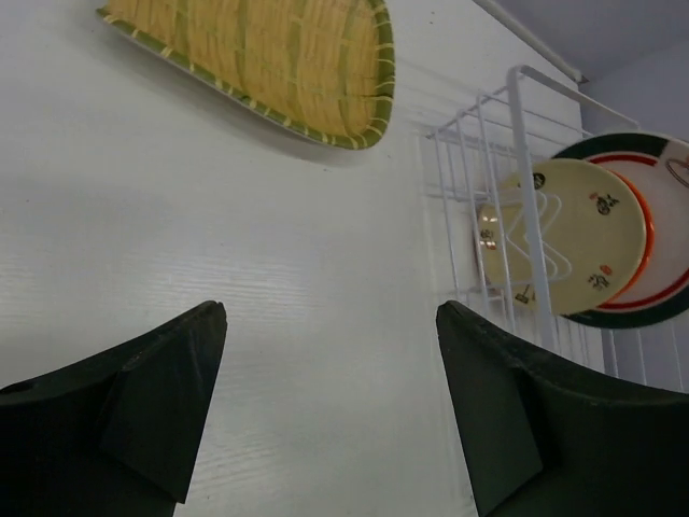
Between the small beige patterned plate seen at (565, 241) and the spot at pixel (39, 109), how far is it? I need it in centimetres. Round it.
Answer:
42 cm
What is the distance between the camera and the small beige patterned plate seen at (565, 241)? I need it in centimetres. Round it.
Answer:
40 cm
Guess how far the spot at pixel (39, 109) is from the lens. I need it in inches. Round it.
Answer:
9 in
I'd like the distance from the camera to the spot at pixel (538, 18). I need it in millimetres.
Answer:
598 mm
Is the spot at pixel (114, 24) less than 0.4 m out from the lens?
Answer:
yes
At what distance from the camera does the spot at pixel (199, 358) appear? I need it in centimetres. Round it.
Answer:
13 cm
